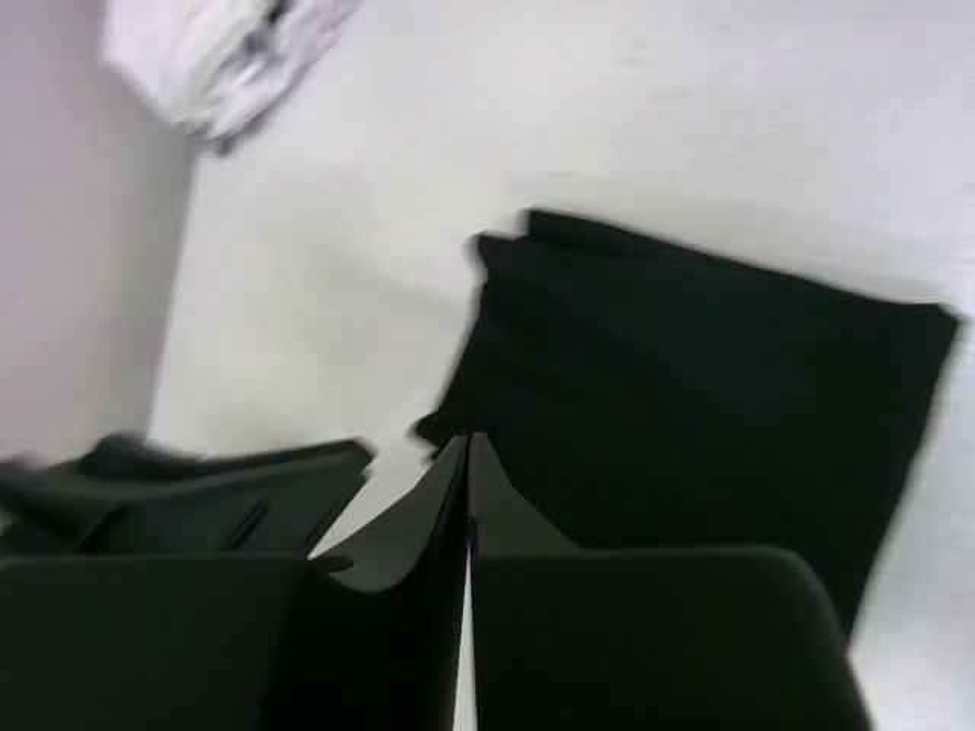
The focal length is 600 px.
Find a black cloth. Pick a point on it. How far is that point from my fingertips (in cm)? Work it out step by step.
Where the fingertips would meet: at (470, 448), depth ≈ 14.9 cm
Black cloth: at (668, 395), depth ≈ 27.7 cm
Ahead = object depth − fingertip depth = 27.7 − 14.9 = 12.8 cm
Right of the fingertips ≈ 8.7 cm
Down from the fingertips ≈ -0.8 cm
Distance = √(ahead² + right² + down²) = √(12.8² + 8.7² + (-0.8)²) = 15.5 cm
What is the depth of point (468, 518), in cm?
9.5
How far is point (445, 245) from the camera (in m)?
0.370
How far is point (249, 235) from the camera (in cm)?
49.6
